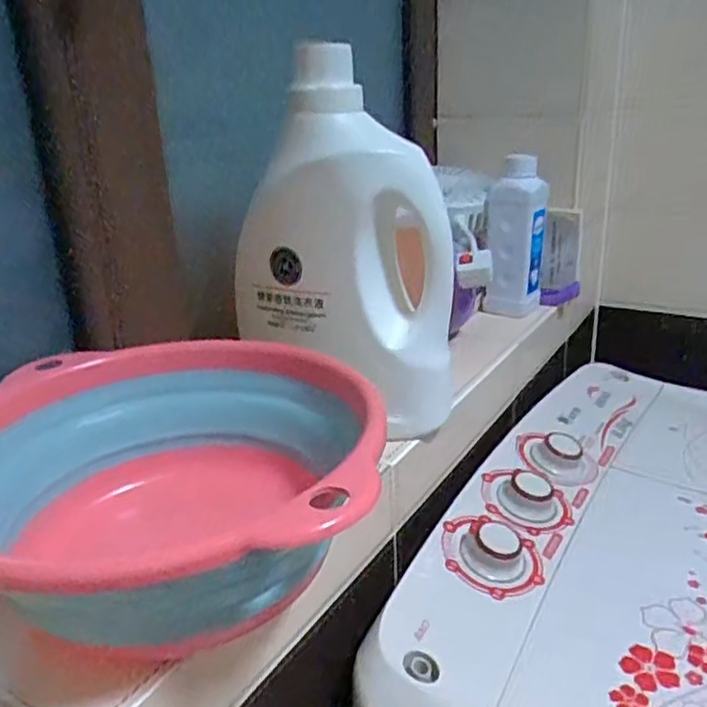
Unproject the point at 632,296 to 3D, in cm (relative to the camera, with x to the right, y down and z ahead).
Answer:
(43.3, -8.9, 106.5)

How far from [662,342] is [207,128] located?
86.7cm

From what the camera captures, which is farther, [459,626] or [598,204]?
[598,204]

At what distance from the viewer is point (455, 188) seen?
0.874 m

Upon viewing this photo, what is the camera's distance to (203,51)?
1.808 ft

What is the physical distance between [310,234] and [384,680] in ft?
1.105

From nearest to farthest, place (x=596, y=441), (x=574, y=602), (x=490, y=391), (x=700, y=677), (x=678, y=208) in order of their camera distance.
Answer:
(x=700, y=677) → (x=574, y=602) → (x=596, y=441) → (x=490, y=391) → (x=678, y=208)

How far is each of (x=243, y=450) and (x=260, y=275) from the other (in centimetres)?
15.5

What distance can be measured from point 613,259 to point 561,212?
147 mm

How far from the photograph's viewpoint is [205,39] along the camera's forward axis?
21.43 inches

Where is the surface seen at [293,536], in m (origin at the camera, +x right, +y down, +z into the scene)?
(-0.027, 0.083, 0.310)

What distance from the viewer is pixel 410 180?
0.540m

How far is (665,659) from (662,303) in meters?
0.701

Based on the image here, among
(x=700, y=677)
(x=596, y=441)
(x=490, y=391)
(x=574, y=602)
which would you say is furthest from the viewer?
(x=490, y=391)

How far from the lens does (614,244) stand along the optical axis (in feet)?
3.130

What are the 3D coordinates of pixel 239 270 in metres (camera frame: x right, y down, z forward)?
(-0.099, -0.072, 0.599)

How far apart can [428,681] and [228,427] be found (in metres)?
0.235

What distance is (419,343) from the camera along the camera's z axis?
22.58 inches

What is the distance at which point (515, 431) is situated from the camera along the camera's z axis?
2.555 feet

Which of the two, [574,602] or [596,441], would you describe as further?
[596,441]

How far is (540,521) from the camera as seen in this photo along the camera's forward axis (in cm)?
64.2

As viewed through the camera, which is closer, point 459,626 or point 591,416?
point 459,626

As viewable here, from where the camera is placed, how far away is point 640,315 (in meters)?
1.108
